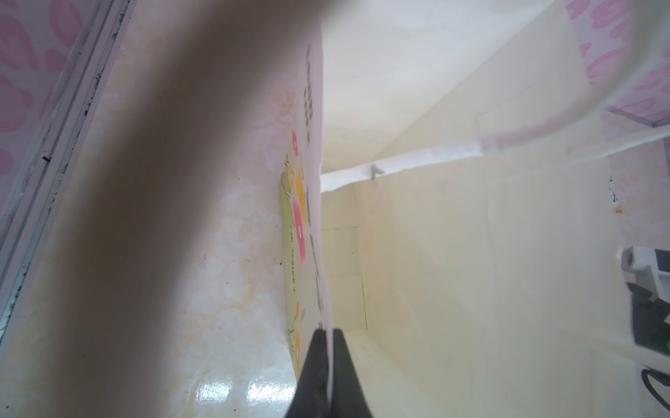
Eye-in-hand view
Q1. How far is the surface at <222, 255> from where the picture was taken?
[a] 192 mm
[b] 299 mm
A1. b

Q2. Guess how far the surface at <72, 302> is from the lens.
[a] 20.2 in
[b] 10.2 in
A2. b

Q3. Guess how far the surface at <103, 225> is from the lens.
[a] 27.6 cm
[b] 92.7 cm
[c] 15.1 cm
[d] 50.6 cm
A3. a

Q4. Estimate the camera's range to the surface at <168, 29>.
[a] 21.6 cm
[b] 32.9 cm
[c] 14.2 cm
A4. b

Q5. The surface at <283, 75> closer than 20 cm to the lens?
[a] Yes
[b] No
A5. b

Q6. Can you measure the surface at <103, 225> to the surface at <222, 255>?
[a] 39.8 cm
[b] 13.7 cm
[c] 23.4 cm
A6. b

